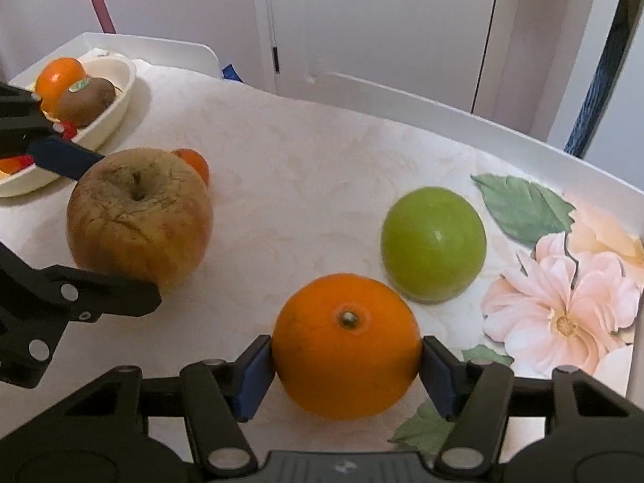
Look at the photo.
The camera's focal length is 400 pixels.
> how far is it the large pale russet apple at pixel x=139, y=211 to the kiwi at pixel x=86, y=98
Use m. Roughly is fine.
Best guess: 0.22 m.
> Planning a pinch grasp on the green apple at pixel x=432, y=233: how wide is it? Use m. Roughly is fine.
I'd say 0.05 m.
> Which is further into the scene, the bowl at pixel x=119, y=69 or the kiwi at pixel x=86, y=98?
It's the bowl.
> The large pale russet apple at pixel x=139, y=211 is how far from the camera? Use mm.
Its depth is about 145 mm.
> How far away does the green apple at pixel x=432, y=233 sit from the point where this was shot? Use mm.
171 mm from the camera.
